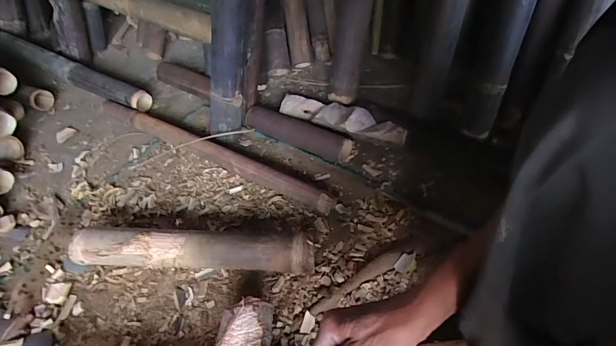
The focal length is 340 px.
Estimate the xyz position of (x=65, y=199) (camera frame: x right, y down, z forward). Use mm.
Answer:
(-508, 55, 717)

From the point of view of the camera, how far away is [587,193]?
0.580ft

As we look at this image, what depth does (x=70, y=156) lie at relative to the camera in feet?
2.603

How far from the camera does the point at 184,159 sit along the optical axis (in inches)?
29.94

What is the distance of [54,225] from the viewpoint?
0.666m

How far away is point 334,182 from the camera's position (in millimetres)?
686

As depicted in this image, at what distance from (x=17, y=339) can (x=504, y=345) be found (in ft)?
2.113

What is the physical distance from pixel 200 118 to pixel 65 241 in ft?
1.244

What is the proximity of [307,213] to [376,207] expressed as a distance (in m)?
0.130

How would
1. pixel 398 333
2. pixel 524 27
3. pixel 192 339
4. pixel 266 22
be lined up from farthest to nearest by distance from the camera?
pixel 266 22 > pixel 524 27 > pixel 192 339 > pixel 398 333

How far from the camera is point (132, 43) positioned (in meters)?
1.221

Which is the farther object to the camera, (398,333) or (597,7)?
(597,7)

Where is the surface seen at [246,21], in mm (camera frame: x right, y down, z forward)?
(-121, -297, 669)

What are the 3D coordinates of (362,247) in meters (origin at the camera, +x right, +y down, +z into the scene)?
(0.094, 0.130, 0.593)

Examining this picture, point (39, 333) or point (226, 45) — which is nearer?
point (39, 333)

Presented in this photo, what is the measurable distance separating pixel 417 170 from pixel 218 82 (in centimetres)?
44.5

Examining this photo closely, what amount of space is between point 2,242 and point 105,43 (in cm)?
68.4

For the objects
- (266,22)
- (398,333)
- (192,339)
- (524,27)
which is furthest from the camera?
(266,22)

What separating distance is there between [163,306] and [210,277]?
0.270 feet

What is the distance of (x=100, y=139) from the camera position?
32.66 inches

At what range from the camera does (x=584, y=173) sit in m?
0.172

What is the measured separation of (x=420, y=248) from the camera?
57.3 cm

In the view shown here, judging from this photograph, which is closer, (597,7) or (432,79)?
(597,7)
